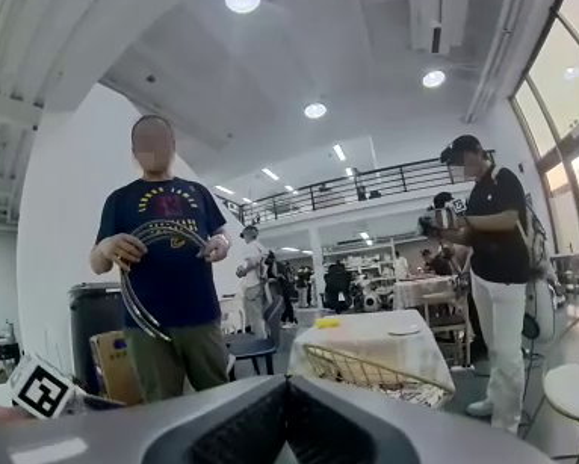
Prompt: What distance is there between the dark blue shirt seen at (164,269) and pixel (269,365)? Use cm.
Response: 125.1 cm

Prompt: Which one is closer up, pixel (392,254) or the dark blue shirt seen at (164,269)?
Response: the dark blue shirt seen at (164,269)

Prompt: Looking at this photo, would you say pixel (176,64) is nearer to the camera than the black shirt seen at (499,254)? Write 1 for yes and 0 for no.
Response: 0

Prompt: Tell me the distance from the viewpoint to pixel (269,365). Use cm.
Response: 155.7 cm

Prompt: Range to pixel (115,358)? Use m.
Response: 1.197 m

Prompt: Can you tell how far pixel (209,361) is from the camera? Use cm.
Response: 76.6 cm

